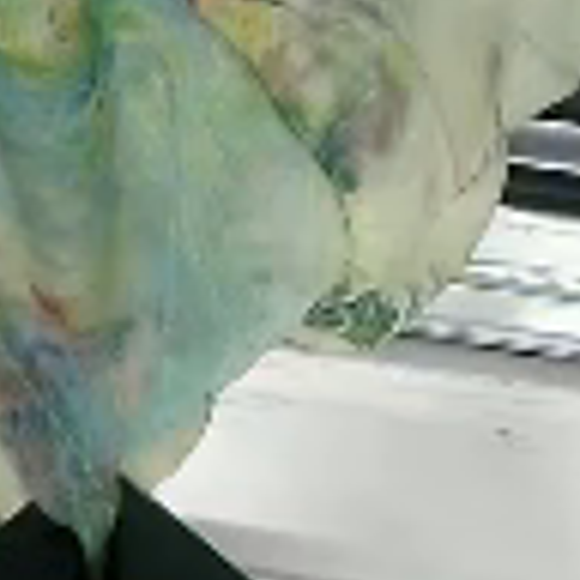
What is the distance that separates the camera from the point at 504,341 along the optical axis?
37.6cm

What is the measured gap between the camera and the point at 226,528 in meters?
0.401

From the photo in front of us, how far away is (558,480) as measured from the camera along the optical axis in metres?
0.395

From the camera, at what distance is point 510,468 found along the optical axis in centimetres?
39.3

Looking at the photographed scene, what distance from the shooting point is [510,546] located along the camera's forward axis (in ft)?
1.325

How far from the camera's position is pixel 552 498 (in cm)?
39.7

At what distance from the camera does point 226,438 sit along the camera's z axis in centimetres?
39.0

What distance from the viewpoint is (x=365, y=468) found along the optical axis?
394mm

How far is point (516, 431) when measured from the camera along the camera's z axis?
1.273 feet
